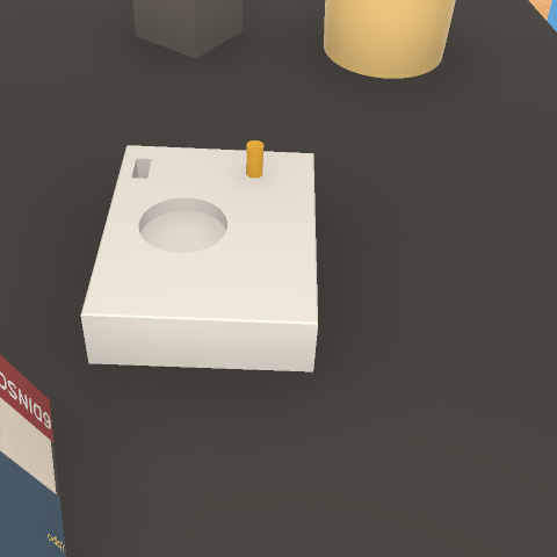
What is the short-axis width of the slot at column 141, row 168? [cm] 0.6
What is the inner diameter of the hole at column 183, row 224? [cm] 3.1
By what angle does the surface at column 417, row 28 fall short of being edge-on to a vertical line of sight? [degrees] 2
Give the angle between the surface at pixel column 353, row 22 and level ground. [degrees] 88
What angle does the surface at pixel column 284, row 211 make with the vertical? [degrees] 90
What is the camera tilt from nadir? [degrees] 48
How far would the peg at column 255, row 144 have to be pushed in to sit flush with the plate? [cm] 1.3
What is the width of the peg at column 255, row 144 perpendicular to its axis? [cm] 0.6
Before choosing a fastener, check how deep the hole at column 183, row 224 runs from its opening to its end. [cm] 0.6
